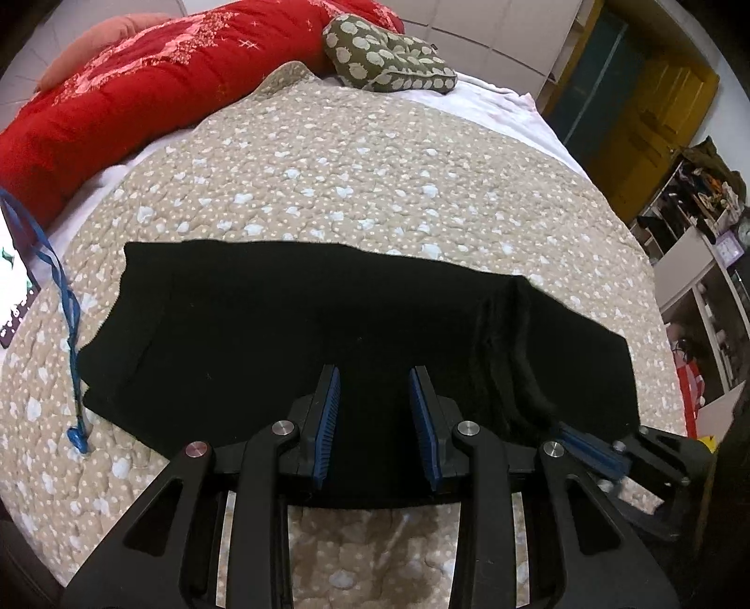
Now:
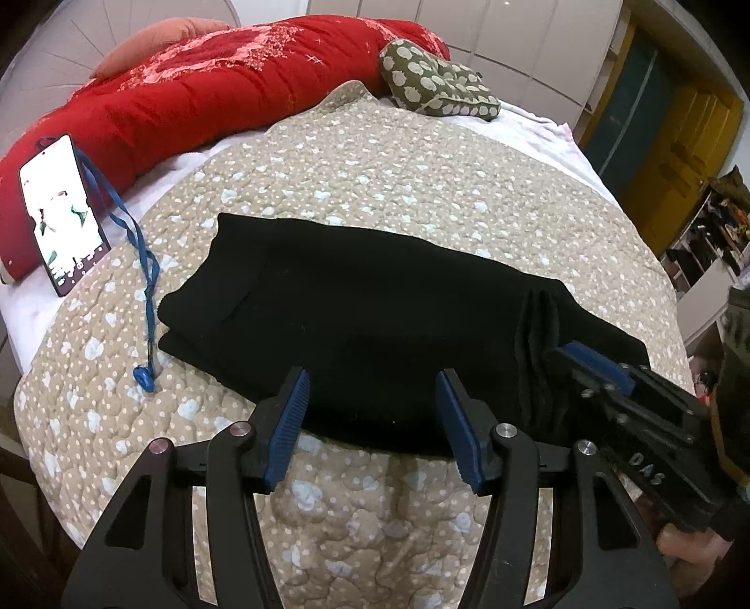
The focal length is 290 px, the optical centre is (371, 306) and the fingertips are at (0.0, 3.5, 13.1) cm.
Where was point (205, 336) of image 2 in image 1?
[113, 397]
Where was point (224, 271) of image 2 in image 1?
[131, 314]
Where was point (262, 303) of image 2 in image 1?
[167, 352]
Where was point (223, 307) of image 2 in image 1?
[130, 359]
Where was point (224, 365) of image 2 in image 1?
[141, 422]
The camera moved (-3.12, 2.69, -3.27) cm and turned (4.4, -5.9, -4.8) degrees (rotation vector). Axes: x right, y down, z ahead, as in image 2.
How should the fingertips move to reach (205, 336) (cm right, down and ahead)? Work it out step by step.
Same point in image 1: (113, 397)
Lens distortion: too large to triangulate
Depth ≈ 14.3 cm
Right of the camera ≈ -9.3 cm
Down from the camera ≈ 1.6 cm
From the fingertips = (right, down, depth) − fingertips = (-9.3, 1.6, 14.3) − (0.0, 3.5, 13.1) = (-9.3, -1.9, 1.2) cm
Is that point where the fingertips would close? no
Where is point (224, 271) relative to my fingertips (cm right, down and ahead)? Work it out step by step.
Same point in image 1: (131, 314)
Lens distortion: too large to triangulate
Depth ≈ 17.6 cm
Right of the camera ≈ -9.9 cm
Down from the camera ≈ -2.4 cm
From the fingertips = (right, down, depth) − fingertips = (-9.9, -2.4, 17.6) − (0.0, 3.5, 13.1) = (-9.9, -5.9, 4.5) cm
Is that point where the fingertips would close? no
